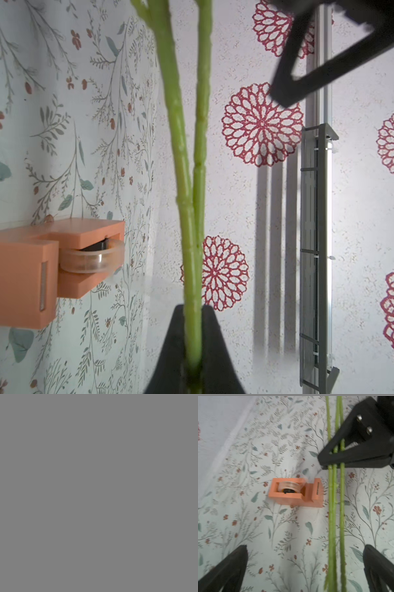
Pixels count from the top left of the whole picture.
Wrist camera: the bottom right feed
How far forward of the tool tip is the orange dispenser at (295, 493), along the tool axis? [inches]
Around 5.8 inches forward.
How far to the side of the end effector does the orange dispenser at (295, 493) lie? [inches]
About 1.0 inches to the left.
